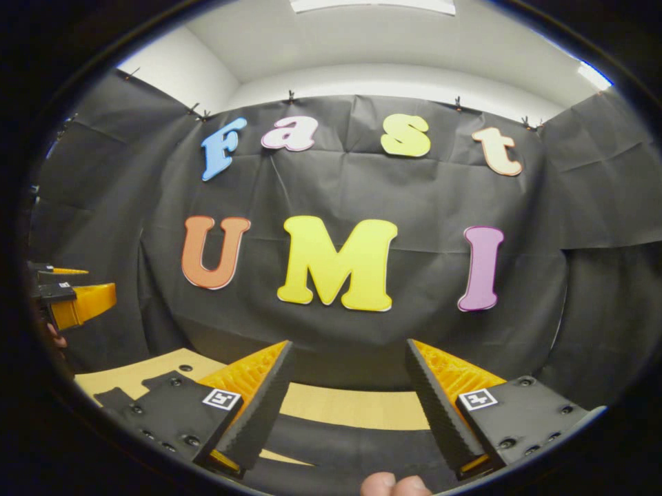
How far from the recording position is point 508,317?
56.4 cm

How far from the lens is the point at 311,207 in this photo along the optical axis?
705 millimetres

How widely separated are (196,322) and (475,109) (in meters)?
1.719

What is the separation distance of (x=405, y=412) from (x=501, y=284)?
1.886ft

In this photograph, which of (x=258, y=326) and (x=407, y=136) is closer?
(x=258, y=326)

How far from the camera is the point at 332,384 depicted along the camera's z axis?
0.630 metres

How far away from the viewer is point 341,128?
0.780 meters

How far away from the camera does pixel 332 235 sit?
68.0 cm

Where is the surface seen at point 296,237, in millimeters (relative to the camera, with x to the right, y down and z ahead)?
(-110, -38, 690)

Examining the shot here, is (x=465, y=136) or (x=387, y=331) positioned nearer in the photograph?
(x=387, y=331)

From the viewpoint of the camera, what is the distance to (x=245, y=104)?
94.3cm

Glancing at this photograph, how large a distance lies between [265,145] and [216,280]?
0.619 metres

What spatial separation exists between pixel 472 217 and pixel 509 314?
1.400ft

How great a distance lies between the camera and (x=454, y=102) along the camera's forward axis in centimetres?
80.6

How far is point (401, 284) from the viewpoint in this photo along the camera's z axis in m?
0.622

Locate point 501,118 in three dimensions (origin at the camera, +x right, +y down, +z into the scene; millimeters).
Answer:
(875, -804, 708)

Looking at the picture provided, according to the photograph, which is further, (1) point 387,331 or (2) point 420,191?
(2) point 420,191

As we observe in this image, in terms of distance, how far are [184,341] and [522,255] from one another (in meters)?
1.421

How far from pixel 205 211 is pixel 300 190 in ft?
1.313

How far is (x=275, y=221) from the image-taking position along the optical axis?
71.3cm

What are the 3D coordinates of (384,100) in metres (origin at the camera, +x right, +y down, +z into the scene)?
(0.231, -0.799, 0.812)
